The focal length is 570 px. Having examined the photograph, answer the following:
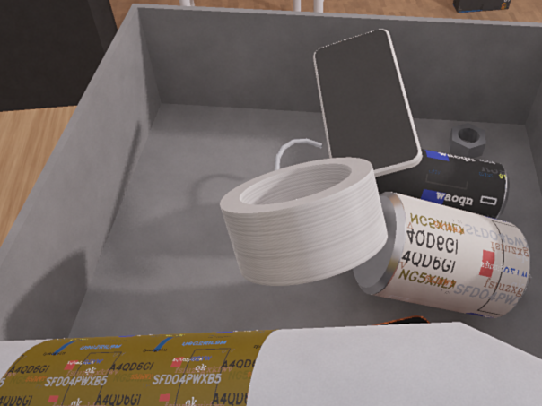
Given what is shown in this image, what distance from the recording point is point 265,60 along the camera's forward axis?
1.856ft

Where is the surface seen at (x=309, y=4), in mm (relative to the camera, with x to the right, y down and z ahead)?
(145, -762, 2169)

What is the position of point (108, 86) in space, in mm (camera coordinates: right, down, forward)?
(-137, -99, 490)

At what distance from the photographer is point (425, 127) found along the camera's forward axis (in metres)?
0.59

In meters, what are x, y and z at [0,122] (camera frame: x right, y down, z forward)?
(-0.288, -0.086, 0.627)

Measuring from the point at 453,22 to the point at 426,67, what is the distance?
0.175ft

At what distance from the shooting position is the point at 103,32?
163.4cm

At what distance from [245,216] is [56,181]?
0.516ft

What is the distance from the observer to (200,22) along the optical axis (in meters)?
0.54

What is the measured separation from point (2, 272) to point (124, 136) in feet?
0.67

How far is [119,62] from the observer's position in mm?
510

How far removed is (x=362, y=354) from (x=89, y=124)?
32.6 cm

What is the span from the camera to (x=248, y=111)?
0.61 m

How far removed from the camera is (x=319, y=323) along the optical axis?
0.45 m

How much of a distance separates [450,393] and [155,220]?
0.38 m

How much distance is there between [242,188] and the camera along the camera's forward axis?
1.312ft

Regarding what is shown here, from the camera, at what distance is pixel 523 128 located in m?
0.58

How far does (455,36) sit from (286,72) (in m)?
0.17
